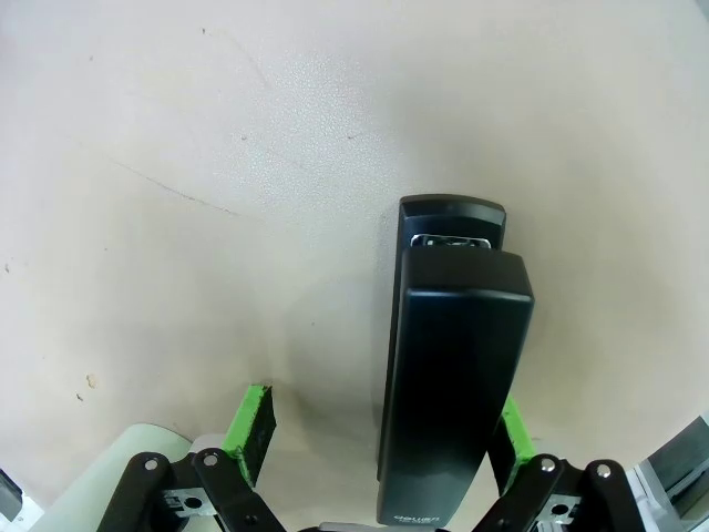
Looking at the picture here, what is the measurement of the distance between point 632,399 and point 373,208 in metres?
0.118

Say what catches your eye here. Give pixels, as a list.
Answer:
- stapler (452, 388)

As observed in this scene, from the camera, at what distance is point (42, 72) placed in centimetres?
11.9

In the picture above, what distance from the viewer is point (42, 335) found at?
176mm

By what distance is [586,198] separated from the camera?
4.00 inches

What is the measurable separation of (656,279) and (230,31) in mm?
156

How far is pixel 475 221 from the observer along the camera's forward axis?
10.3 cm

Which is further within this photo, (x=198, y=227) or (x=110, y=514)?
(x=198, y=227)

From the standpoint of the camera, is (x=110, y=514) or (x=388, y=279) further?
(x=388, y=279)

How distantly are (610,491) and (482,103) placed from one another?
0.106 meters

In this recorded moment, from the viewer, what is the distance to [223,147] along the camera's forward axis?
0.119m

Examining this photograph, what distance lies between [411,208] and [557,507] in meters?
0.091

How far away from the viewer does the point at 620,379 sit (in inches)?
4.65

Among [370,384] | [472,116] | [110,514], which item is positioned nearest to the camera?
[110,514]

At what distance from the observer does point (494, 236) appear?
0.105 m

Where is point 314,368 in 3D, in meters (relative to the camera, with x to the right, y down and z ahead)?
(-0.012, 0.032, 0.141)

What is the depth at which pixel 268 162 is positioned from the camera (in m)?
0.118

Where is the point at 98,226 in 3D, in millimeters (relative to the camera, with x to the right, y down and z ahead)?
(-99, -20, 139)
